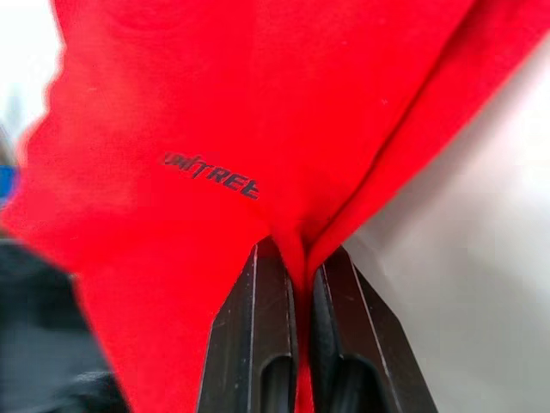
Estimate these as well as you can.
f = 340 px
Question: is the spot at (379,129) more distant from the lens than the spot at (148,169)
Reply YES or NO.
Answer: NO

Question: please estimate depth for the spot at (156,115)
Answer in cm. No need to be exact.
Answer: Around 15 centimeters

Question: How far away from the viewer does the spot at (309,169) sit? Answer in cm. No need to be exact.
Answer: Around 8 centimeters

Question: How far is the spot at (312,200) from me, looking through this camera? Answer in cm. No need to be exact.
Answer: Around 7 centimeters

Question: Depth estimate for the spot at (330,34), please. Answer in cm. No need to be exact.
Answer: Around 8 centimeters

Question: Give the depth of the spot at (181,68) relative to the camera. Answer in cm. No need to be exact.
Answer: Around 14 centimeters

